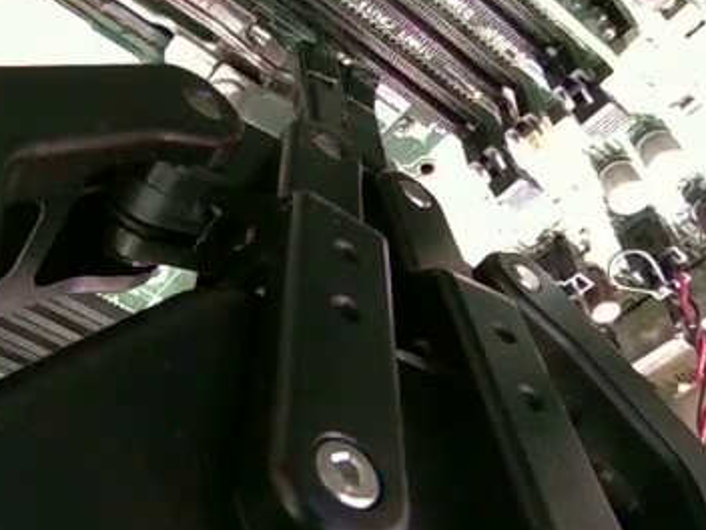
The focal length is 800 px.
the spot at (309, 31) depth (from camera) = 0.147m.
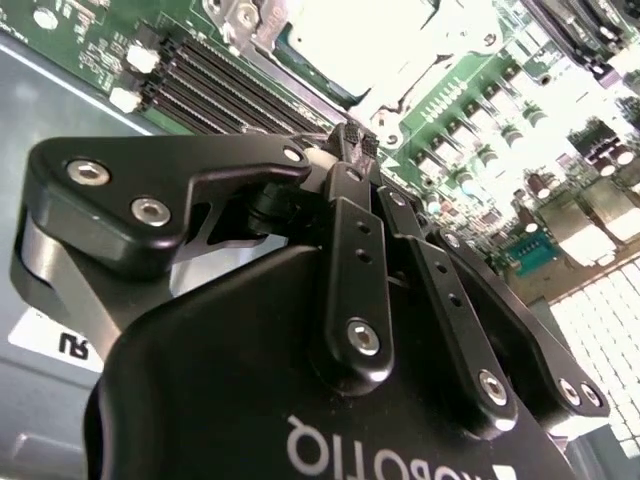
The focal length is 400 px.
the silver cpu cover at (262, 30) depth (from camera) = 0.150m.
